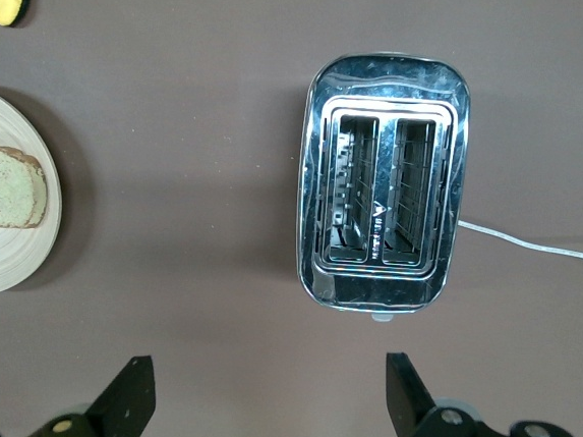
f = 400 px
> Give me the range from the camera to the point at column 314, row 34. In meters, please.
0.513m
> The point at column 22, row 90 — depth (meters)?
0.548m
> The point at column 481, row 334 is less than 0.9m from camera, true?
yep
> What's the depth of the point at column 312, row 37 in this frame (meters)?
0.513m
> is the point at column 391, row 22 closer than 0.74m to the camera
yep
> Give an estimate of the distance between the point at column 314, row 34 and the point at column 309, row 2. In meters, please.
0.039m
